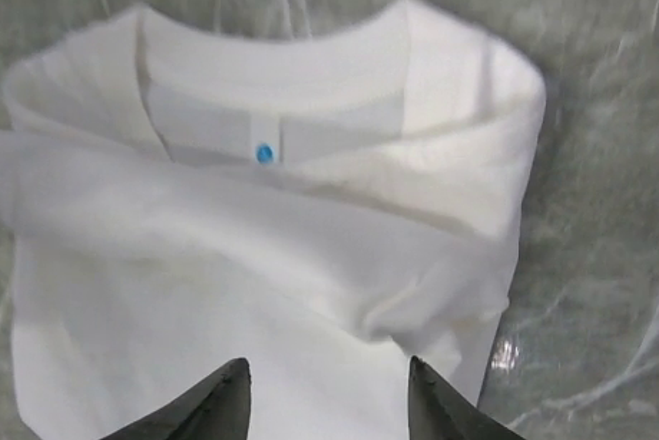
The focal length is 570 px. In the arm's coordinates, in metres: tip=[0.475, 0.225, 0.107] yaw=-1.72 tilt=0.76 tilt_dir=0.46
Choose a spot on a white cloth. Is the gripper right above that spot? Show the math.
White cloth: at (340, 262)
Going straight down, the gripper lands at: (376, 340)
Gap right in the image ~ -0.014 m
Gap up in the image ~ 0.023 m
Image right, in the arm's axes = (cos(yaw), sin(yaw)) = (cos(-1.72), sin(-1.72)) = (-0.149, -0.989)
Image up, in the arm's axes = (-sin(yaw), cos(yaw)) = (0.989, -0.149)
Move = gap right * image right + gap up * image up = -0.014 * (-0.149, -0.989) + 0.023 * (0.989, -0.149) = (0.025, 0.010) m
Target = tip + move = (0.475, 0.225) + (0.025, 0.010) = (0.500, 0.235) m
Distance to move = sqrt(0.025**2 + 0.010**2) = 0.027 m
Lined up (within 0.02 m)? 0.027 >= 0.02, so no
